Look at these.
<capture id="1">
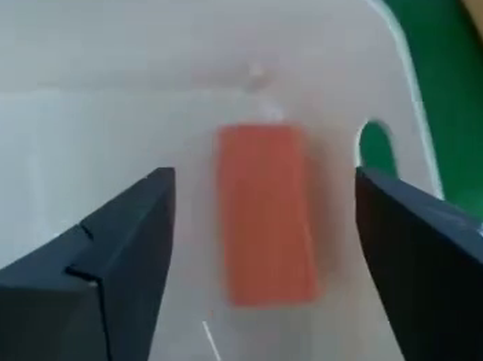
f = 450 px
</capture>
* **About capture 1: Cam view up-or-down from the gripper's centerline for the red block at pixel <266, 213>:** down
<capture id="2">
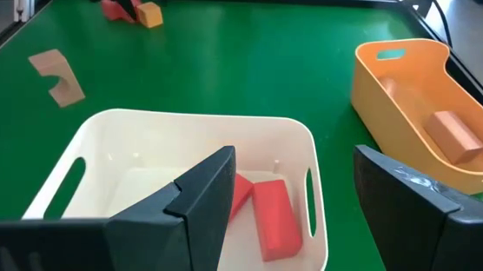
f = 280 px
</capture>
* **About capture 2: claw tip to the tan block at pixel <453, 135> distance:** 29.5 centimetres
